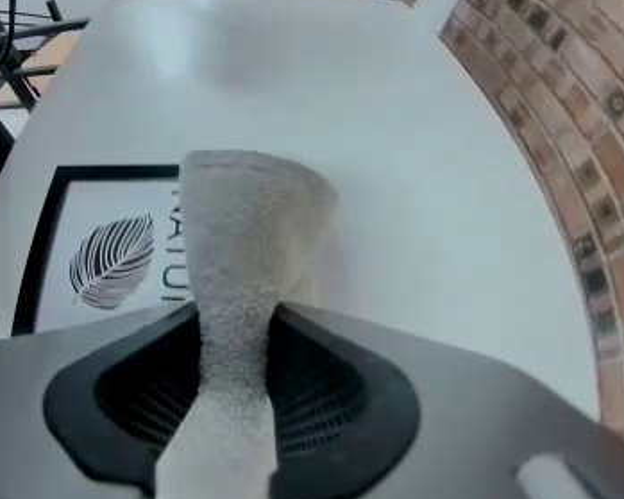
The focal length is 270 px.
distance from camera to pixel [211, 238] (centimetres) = 10.2
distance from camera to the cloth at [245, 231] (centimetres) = 10.5
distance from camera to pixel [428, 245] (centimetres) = 22.8
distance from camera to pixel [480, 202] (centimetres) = 25.7
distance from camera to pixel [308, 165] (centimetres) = 22.2
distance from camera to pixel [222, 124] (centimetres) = 21.3
